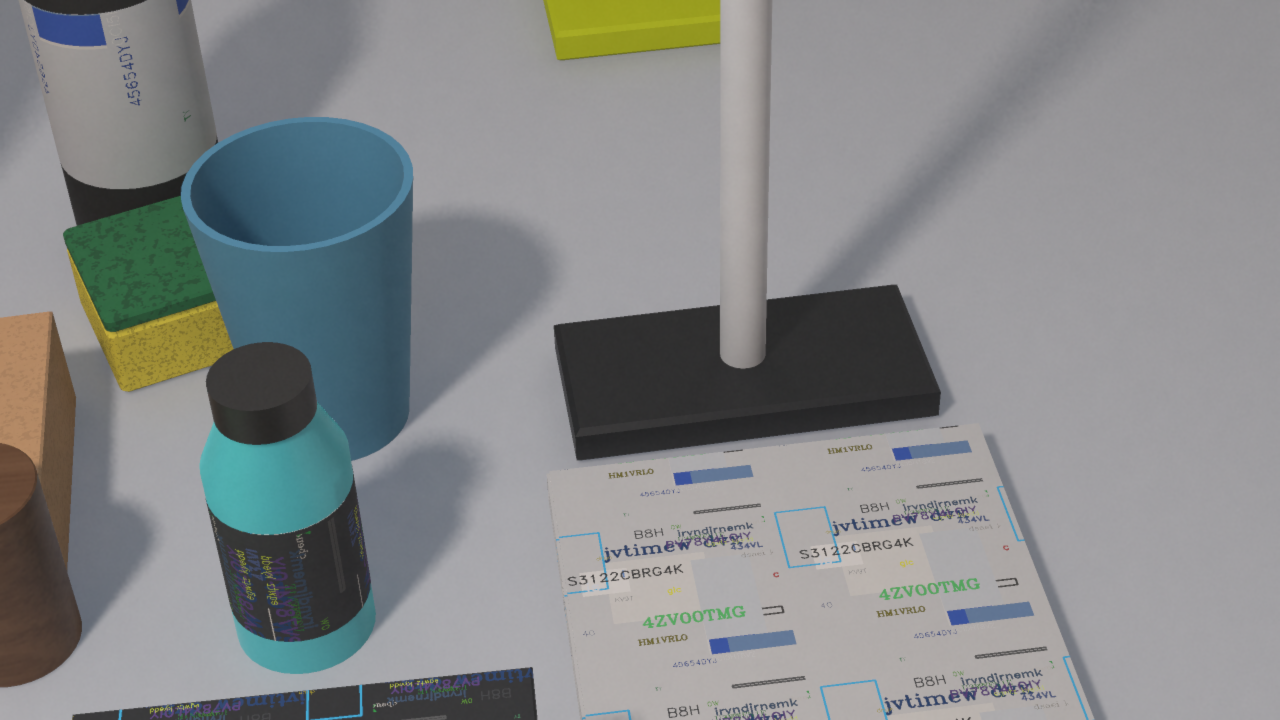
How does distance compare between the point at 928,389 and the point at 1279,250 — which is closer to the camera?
the point at 928,389

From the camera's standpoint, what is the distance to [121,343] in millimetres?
717

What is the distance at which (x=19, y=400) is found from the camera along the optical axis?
66.8 cm

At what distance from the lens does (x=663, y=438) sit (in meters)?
0.697

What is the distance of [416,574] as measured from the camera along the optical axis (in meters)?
0.661

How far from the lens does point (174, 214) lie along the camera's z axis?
0.756m

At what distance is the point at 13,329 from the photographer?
0.696 meters

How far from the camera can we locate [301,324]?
65.1 cm

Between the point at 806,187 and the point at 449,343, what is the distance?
166 millimetres

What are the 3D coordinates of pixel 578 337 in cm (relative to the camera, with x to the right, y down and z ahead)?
(-2.2, -0.8, 72.7)

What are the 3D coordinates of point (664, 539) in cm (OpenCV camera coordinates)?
(0.8, 5.8, 65.2)

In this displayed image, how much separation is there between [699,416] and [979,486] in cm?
9.8

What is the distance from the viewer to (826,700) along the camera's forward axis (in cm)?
60.0

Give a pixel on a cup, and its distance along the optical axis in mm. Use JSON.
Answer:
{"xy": [318, 282], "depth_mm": 639}

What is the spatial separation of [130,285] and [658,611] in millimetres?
235

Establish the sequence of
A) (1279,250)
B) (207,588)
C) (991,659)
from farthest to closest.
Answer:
1. (1279,250)
2. (207,588)
3. (991,659)

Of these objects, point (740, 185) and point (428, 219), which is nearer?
point (740, 185)

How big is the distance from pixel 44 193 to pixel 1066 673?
46.2 cm
